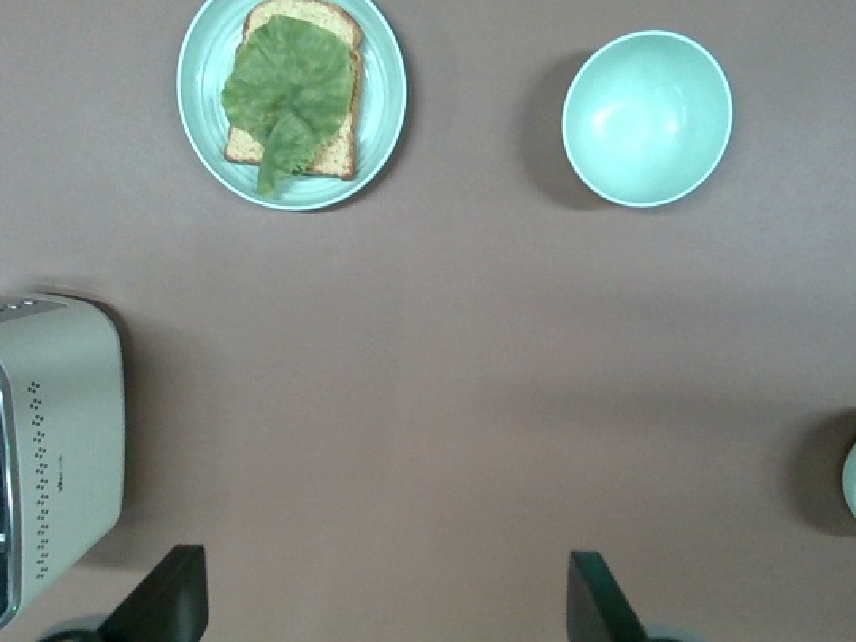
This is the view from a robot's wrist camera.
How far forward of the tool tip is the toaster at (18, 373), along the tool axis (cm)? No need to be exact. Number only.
29
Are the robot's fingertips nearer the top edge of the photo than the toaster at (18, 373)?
no
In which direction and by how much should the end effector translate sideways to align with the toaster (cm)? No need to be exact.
29 to the left
